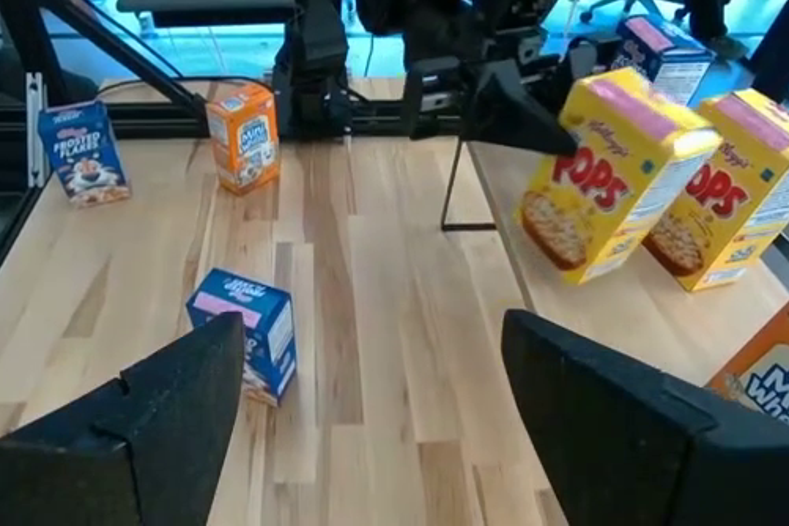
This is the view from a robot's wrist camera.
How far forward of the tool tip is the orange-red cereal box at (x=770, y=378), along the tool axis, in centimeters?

Close to 10.6 cm.

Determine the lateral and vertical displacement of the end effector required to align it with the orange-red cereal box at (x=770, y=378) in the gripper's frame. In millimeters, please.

Go 199 mm right and 89 mm down.

